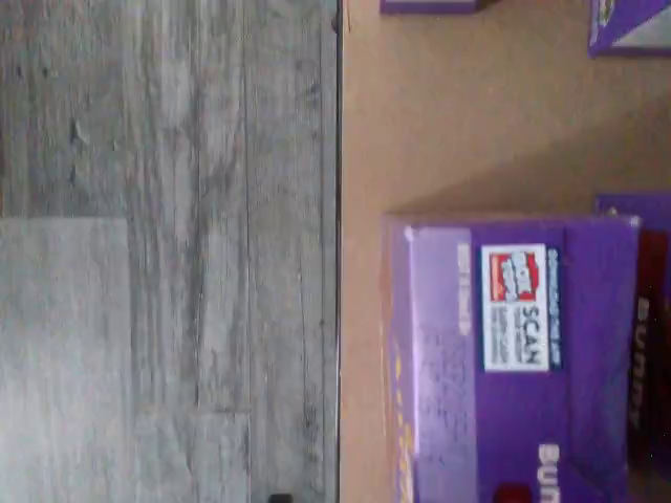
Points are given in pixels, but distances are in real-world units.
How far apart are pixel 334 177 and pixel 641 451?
0.23 m

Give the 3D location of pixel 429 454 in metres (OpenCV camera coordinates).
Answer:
(0.017, 0.039, 0.129)

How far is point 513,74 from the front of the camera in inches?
12.53

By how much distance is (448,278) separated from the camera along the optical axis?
127 millimetres

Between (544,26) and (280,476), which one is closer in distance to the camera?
(544,26)

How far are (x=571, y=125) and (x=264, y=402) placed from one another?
0.25 metres

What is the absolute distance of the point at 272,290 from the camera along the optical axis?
40.3cm

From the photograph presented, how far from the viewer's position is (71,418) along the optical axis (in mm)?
412

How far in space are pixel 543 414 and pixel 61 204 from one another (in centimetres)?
35.7

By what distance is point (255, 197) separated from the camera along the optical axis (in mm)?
398

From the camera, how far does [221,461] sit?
413 millimetres

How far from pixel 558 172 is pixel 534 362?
0.22 m

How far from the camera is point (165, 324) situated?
406 millimetres

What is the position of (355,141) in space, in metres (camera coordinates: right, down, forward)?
(0.006, -0.062, 0.325)

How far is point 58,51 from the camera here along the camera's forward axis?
0.39 m

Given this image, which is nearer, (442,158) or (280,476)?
(442,158)

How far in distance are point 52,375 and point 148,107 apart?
0.598 feet

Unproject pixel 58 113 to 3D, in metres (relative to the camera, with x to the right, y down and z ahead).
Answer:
(-0.178, -0.093, 0.395)

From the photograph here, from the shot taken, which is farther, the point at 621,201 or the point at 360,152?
the point at 360,152

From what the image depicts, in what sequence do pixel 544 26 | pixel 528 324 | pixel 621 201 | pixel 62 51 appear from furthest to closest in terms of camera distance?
pixel 62 51 → pixel 544 26 → pixel 621 201 → pixel 528 324

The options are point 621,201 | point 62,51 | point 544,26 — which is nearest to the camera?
point 621,201

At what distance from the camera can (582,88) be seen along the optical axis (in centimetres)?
31.8

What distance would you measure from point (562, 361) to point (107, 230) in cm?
33.9
